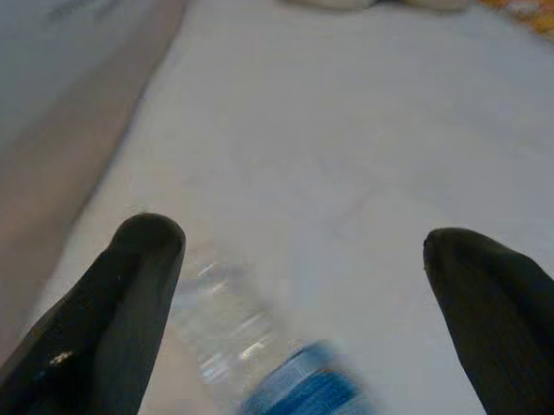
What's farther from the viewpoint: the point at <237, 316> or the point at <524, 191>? point at <524, 191>
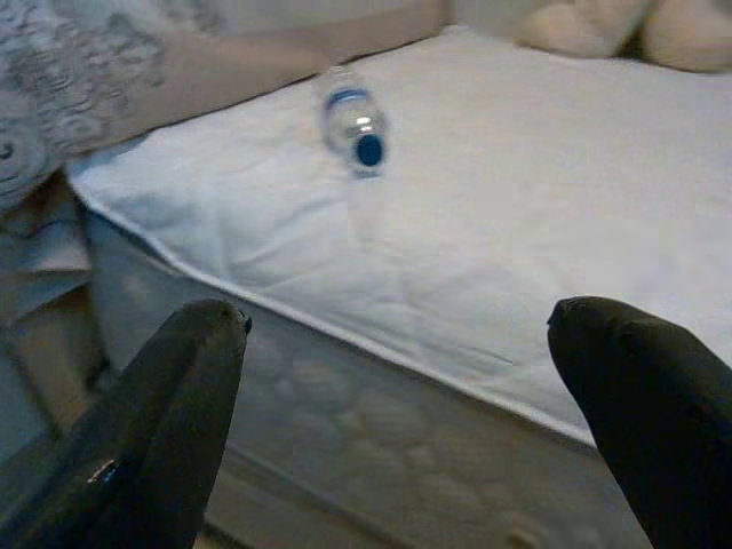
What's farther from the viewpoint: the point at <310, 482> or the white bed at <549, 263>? point at <310, 482>
